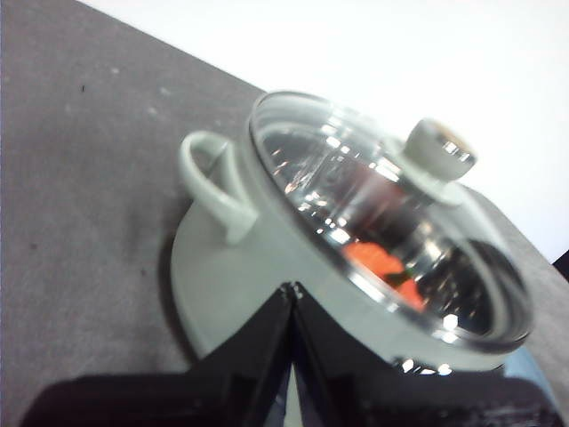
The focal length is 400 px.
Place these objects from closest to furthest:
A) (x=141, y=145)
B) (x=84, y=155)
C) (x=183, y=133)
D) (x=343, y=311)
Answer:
(x=343, y=311) < (x=84, y=155) < (x=141, y=145) < (x=183, y=133)

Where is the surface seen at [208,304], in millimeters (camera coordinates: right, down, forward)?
(-50, 55, 244)

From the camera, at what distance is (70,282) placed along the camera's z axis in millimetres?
271

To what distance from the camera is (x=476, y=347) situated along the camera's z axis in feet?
0.698

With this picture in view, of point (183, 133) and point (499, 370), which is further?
point (183, 133)

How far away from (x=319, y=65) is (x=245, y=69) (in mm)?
150

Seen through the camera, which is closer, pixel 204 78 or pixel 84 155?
pixel 84 155

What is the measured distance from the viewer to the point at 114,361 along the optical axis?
0.814 ft

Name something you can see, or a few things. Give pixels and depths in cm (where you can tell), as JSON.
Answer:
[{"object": "lid", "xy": [392, 221]}, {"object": "steamer", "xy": [267, 276], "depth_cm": 21.6}, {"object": "pumpkin", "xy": [379, 262], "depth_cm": 29.8}]

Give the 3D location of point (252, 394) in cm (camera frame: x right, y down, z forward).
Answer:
(-0.7, 3.2, 7.2)

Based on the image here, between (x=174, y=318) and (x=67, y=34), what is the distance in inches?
17.59

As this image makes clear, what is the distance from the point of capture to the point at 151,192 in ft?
1.260

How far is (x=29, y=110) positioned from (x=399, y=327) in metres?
0.379

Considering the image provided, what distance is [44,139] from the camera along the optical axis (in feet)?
1.180

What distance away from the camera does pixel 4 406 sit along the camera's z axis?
0.201 m

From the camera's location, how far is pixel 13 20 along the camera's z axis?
1.592 feet

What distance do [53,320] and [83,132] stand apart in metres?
0.216

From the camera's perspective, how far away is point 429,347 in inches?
8.02
